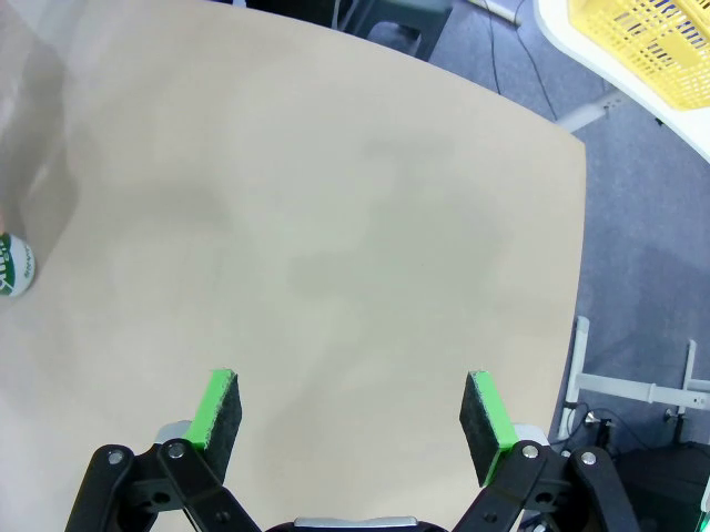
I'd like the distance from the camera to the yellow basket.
Around 36.6 cm.
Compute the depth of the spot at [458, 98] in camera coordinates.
Around 38.1 cm.
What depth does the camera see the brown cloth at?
I can't answer that: there isn't a brown cloth in the photo.
